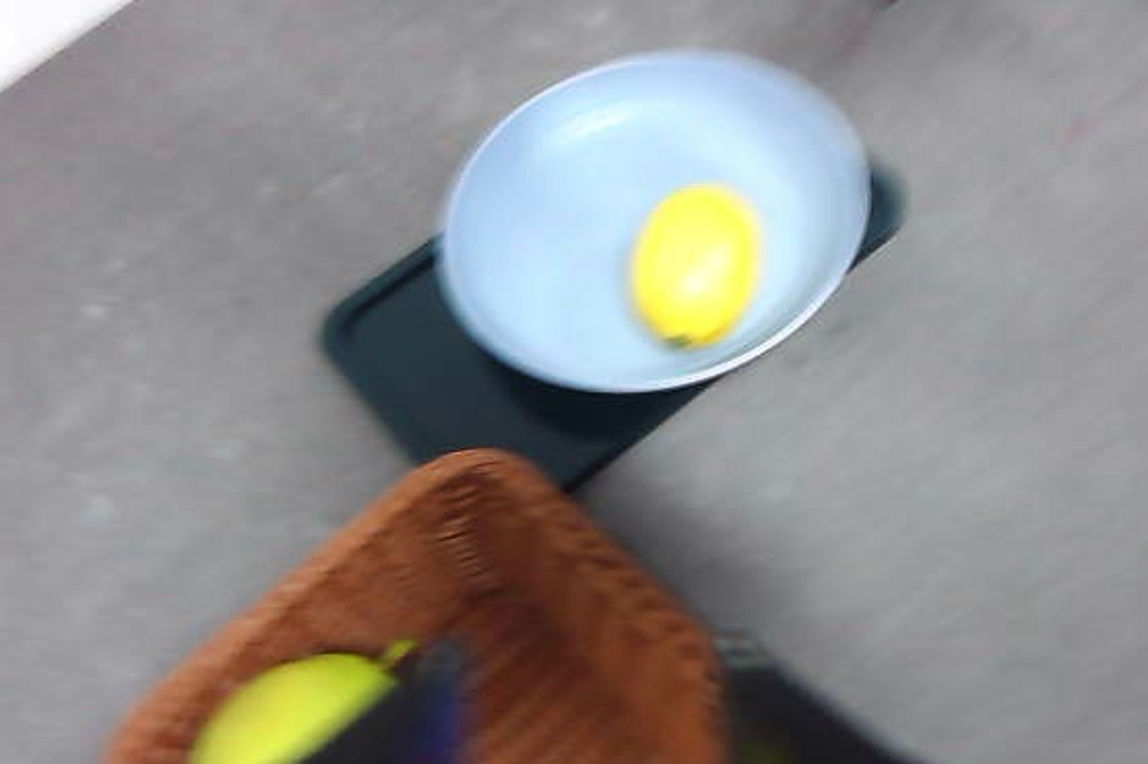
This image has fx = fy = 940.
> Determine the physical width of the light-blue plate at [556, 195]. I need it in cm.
20.9 centimetres
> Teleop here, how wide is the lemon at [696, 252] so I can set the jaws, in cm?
5.8 centimetres
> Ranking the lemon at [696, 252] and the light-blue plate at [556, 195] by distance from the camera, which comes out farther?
The light-blue plate
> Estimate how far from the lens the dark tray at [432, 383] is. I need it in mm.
469 millimetres
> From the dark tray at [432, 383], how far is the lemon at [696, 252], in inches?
5.8 inches
